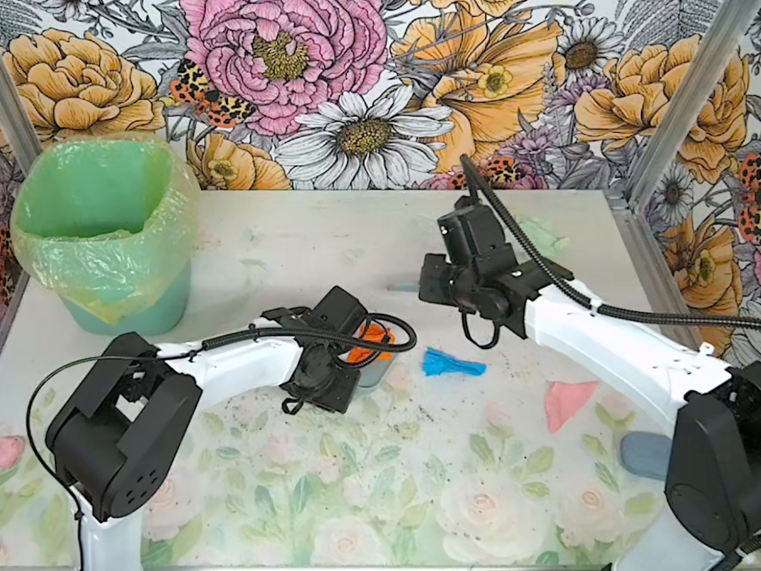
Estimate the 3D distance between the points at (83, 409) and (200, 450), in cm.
41.8
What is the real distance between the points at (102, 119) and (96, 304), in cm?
39.3
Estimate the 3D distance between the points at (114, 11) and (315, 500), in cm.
79.5
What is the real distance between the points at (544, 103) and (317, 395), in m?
0.684
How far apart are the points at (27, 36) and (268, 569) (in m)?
0.884
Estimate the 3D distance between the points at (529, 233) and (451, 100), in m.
0.287
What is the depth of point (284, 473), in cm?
87.9
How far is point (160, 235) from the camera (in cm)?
82.1
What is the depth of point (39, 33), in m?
0.993
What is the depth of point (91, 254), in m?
0.812
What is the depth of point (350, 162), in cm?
121.5
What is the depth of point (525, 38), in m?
1.019
